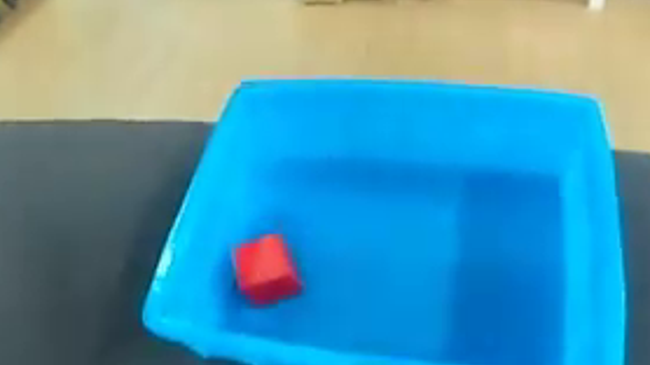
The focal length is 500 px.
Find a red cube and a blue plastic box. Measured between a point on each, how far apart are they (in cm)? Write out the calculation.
Red cube: pixel (267, 279), depth: about 27.3 cm
Blue plastic box: pixel (445, 216), depth: about 31.3 cm
Gap across the image: about 11.1 cm
Depth gap = 31.3 - 27.3 = 4.0 cm
Straight-line distance = sqrt(gap across the image^2 + depth gap^2) = sqrt(11.1^2 + 4.0^2) = 11.8 cm
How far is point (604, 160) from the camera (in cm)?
23.9
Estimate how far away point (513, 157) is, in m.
0.307
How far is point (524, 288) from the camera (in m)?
0.281
